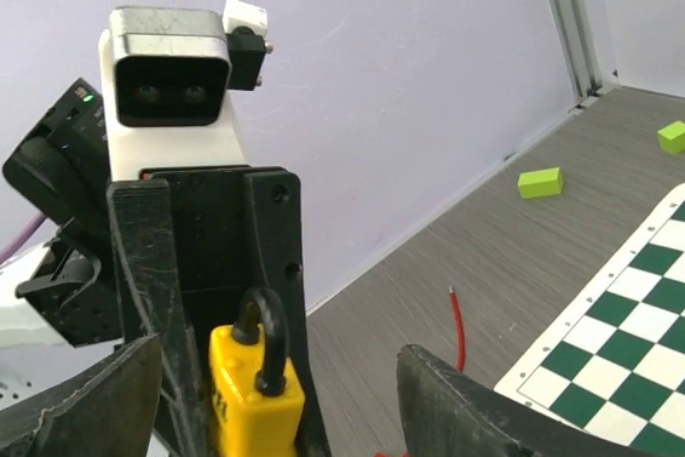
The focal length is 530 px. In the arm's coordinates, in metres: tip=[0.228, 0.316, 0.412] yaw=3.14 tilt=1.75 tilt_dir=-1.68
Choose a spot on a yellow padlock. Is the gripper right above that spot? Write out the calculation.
Yellow padlock: pixel (258, 390)
Going straight down, the gripper lands: below the image
Error right in the image ≈ -0.018 m
Error up in the image ≈ 0.008 m
Image right, in the arm's axes = (cos(yaw), sin(yaw)) = (cos(3.14), sin(3.14)) = (-1.000, 0.002)
Image up, in the arm's axes = (-sin(yaw), cos(yaw)) = (-0.002, -1.000)
Move = error right × image right + error up × image up = -0.018 × (-1.000, 0.002) + 0.008 × (-0.002, -1.000) = (0.018, -0.008) m
New position = tip + move = (0.228, 0.316) + (0.018, -0.008) = (0.246, 0.308) m
Length of the move = √(0.018² + (-0.008)²) = 0.01970 m
Lined up (within 0.02 m)? 0.01970 < 0.02, so yes
